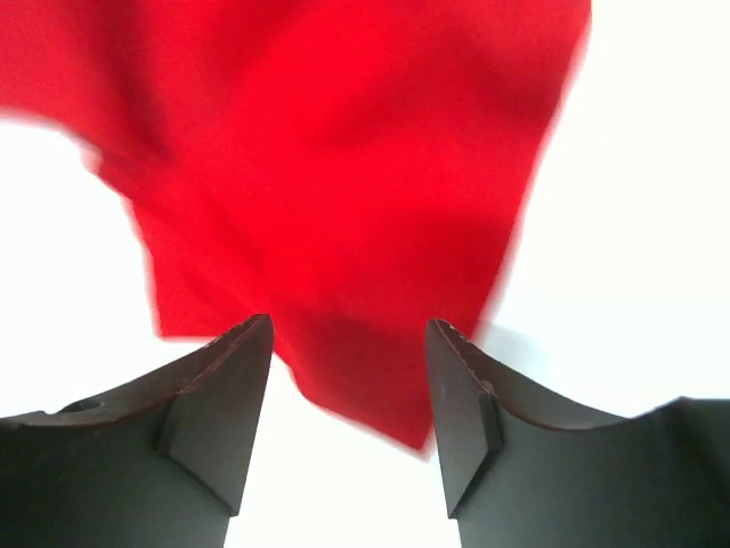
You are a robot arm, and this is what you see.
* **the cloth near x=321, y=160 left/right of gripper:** left
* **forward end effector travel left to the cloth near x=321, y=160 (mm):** 58
